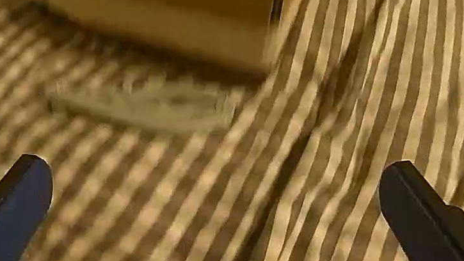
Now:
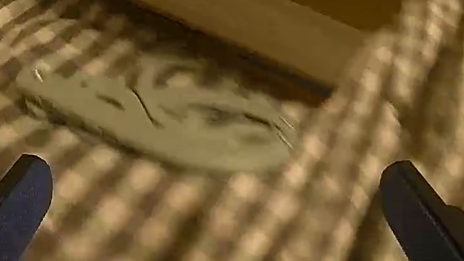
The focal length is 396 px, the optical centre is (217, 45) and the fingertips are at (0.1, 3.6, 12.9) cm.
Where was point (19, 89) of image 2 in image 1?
[46, 98]
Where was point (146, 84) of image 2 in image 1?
[129, 89]
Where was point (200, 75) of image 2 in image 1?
[168, 78]
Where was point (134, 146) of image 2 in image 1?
[122, 122]
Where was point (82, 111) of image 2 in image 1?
[88, 106]
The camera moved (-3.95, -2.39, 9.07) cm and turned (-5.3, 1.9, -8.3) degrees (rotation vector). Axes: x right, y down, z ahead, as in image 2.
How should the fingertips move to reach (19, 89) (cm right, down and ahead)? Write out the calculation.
In image 1: (46, 98)
Lens distortion: large, but it mostly cancels out here
With the camera's turn undone = (46, 98) rotated by (5.3, -1.9, 8.3) degrees = (28, 35)
Parallax in y = 35 − 89 = -54 px
Pixels from centre = 35 − 45 = -10 px
Depth = (focal length × move down − pixels from centre × move ahead) / parallax = (396 × (-2.39) − (-10) × 9.07) / (-54) = (-946.44 − (-90.7)) / (-54) = -855.74 / (-54) = 15.8 cm
Right of the camera ≈ -8.7 cm
Down from the camera ≈ 1.9 cm
From the fingertips = (right, down, depth) − fingertips = (-8.7, 1.9, 15.8) − (0.1, 3.6, 12.9) = (-8.8, -1.7, 2.9) cm
Between the fingers? no
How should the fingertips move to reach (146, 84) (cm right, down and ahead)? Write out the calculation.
In image 1: (129, 89)
Lens distortion: small
With the camera's turn undone = (129, 89) rotated by (5.3, -1.9, 8.3) degrees = (113, 38)
Parallax in y = 38 − 84 = -46 px
Pixels from centre = 38 − 45 = -7 px
Depth = (focal length × move down − pixels from centre × move ahead) / parallax = (396 × (-2.39) − (-7) × 9.07) / (-46) = (-946.44 − (-63.49)) / (-46) = -882.95 / (-46) = 19.2 cm
Right of the camera = (x − centre x) × depth / focal length = (146 − 217) × 19.2 / 396 = -3.4 cm
Down from the camera = (y − centre y) × depth / focal length = (84 − 45) × 19.2 / 396 = 1.9 cm
From the fingertips = (right, down, depth) − fingertips = (-3.4, 1.9, 19.2) − (0.1, 3.6, 12.9) = (-3.5, -1.7, 6.3) cm
Between the fingers? no
